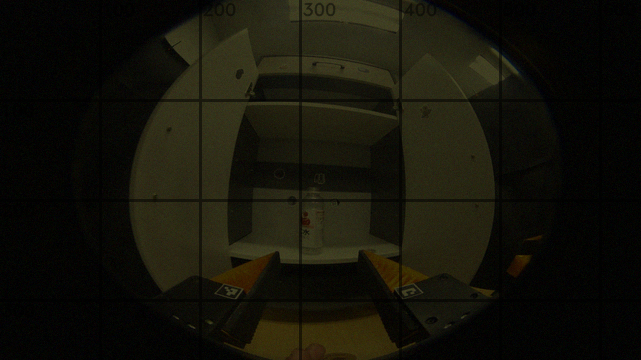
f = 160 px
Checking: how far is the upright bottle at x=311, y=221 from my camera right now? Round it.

37 centimeters

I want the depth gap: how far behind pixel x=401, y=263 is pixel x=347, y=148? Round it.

28 centimeters

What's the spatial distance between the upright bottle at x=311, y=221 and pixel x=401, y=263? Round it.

28 centimeters

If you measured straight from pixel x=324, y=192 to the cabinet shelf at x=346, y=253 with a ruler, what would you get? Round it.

28 centimeters

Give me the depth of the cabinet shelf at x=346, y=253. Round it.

40 centimeters

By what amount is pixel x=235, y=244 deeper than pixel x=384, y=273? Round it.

27 centimeters

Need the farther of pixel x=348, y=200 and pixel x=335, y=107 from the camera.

pixel x=348, y=200

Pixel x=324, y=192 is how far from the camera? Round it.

61 centimeters

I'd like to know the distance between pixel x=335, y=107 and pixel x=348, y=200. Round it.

39 centimeters

